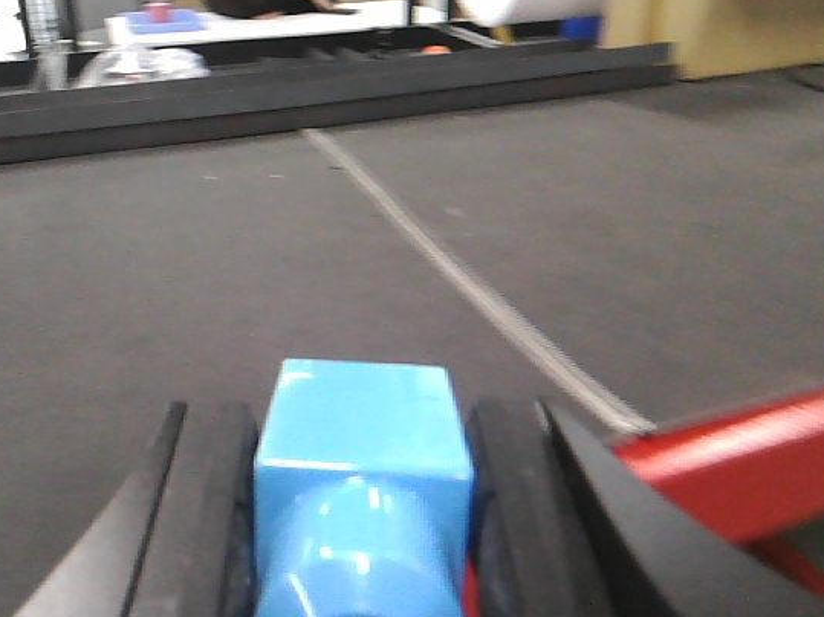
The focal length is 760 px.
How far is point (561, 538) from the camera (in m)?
0.097
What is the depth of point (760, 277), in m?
0.804
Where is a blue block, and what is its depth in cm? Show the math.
Location: (363, 457)
Edge pixels: (255, 499), (469, 501)
Span in pixels = sqrt((469 - 255)^2 + (501 - 499)^2) = 214 px
Physical span: about 2.8 cm
Distance = focal length * physical span / span in pixels = 760 * 2.8 / 214 = 9.9 cm
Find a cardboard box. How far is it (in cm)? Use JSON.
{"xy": [740, 6], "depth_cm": 145.0}
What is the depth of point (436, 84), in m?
1.342
